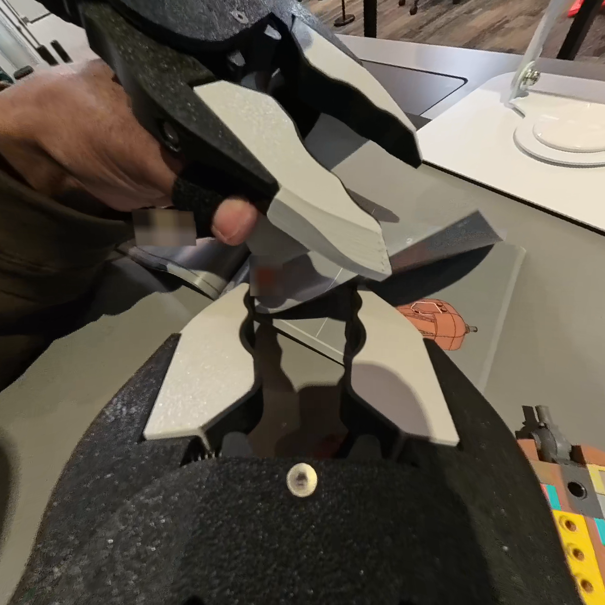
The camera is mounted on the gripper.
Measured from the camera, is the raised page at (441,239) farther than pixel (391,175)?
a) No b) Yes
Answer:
a)
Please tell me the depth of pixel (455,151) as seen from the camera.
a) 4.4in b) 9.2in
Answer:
b)
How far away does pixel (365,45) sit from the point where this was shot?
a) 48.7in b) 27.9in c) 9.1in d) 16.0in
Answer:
d)
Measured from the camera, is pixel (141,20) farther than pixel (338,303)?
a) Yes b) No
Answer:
b)
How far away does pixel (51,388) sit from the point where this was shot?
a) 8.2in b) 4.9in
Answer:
a)
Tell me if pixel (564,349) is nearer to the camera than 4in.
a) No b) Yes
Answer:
a)
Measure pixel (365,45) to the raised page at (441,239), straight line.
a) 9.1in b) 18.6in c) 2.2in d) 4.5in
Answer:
b)
